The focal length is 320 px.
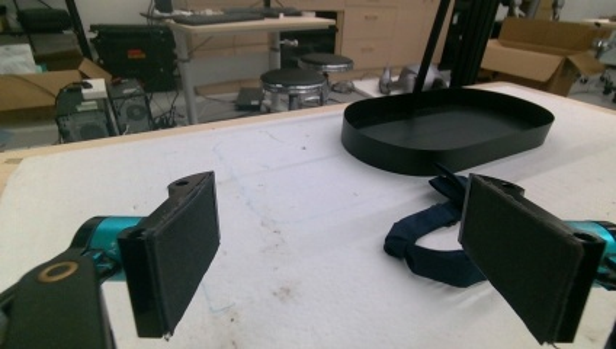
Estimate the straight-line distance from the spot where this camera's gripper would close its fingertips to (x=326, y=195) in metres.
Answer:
0.17

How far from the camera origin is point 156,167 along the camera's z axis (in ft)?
1.05

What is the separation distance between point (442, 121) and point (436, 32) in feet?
0.40

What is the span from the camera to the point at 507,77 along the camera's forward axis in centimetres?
188.8

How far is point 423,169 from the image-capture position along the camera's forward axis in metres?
0.32

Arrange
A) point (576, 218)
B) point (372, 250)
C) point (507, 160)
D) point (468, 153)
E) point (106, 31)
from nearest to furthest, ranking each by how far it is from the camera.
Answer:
point (372, 250), point (576, 218), point (468, 153), point (507, 160), point (106, 31)

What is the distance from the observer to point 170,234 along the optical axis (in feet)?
0.23

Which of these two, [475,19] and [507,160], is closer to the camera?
[507,160]

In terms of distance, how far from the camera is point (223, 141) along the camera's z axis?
1.223 feet

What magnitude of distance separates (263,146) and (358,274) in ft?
0.67

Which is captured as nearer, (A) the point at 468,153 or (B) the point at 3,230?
(B) the point at 3,230

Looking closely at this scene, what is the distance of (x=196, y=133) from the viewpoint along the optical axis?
39.2cm

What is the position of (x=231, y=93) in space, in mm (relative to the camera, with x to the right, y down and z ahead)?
(-639, -675, 2633)

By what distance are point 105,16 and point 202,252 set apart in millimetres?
3211

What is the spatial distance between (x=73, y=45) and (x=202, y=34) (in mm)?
1667

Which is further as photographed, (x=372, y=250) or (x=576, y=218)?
(x=576, y=218)

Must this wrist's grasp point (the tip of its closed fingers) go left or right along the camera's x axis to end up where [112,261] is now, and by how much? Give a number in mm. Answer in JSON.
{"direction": "left", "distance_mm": 55}

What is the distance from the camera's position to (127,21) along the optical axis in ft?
8.55

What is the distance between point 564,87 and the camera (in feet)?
5.94

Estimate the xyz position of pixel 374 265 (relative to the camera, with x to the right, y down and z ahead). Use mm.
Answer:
(45, 62, 217)

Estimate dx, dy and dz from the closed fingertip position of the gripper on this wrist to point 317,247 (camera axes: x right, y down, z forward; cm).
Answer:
(-0.3, 4.6, 11.6)

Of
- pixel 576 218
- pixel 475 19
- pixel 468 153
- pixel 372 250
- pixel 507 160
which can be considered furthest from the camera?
pixel 475 19

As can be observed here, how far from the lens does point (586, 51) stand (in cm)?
177.8

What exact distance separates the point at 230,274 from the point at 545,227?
0.592 ft

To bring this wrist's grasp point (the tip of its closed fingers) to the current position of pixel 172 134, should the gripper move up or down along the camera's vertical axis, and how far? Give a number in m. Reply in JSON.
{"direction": "up", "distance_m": 0.058}

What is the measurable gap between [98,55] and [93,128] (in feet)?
4.72

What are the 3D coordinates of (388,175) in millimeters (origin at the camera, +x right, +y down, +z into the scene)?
(82, 1, 321)
